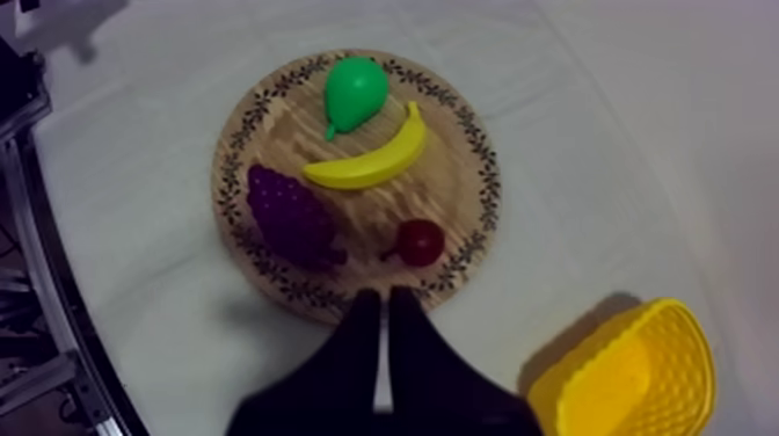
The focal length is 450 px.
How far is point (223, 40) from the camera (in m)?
0.472
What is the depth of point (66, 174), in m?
0.399
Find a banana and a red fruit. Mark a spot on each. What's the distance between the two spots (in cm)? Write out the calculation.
Banana: at (365, 157), depth ≈ 44.1 cm
Red fruit: at (421, 241), depth ≈ 42.7 cm
Gap across the image ≈ 9.9 cm
Depth gap = 44.1 - 42.7 = 1.4 cm
Straight-line distance = √(gap across the image² + depth gap²) = √(9.9² + 1.4²) = 10.0 cm
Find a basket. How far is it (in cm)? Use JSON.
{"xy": [632, 372], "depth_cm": 49.3}
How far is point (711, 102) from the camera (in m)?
0.446
